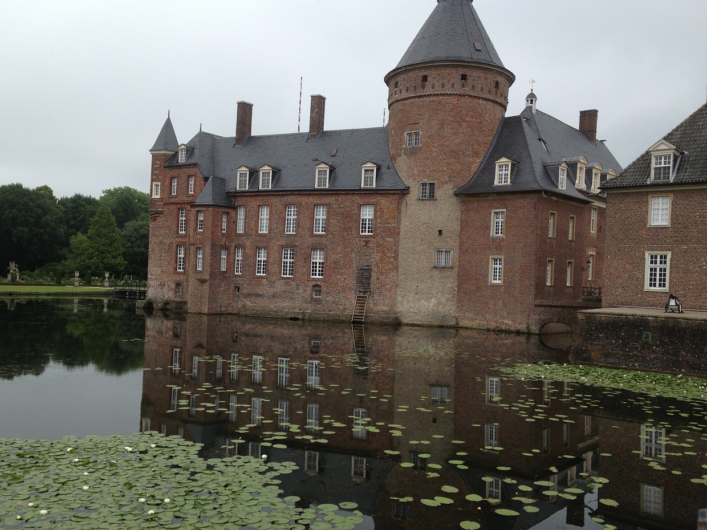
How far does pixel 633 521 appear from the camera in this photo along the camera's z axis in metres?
6.50

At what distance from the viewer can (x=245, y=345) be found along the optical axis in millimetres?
19812

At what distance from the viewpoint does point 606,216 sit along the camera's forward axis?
22868 mm

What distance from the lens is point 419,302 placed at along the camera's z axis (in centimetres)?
3056

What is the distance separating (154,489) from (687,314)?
1613cm

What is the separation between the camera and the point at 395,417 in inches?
411

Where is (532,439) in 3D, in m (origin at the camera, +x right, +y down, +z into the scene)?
(2.72, 2.66, 9.42)

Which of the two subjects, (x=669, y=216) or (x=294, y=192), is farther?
(x=294, y=192)

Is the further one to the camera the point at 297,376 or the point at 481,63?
the point at 481,63

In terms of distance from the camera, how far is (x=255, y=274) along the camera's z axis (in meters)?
35.0

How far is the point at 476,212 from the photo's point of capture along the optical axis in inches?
1154

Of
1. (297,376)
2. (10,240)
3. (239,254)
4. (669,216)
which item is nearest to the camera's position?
(297,376)

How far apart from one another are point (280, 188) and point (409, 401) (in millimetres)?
24421

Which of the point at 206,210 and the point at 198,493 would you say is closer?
the point at 198,493

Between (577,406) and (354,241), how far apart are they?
2128cm

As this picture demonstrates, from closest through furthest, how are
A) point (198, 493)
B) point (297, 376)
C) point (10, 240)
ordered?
1. point (198, 493)
2. point (297, 376)
3. point (10, 240)

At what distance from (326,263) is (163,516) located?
1067 inches

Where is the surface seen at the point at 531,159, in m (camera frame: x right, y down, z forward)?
(8.21, -4.85, 28.61)

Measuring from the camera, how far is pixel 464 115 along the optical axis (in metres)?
30.0

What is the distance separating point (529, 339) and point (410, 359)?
9.10 m

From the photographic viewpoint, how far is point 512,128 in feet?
101

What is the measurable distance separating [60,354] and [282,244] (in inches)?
713

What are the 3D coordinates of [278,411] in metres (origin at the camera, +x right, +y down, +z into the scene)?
(-1.28, 2.50, 10.57)
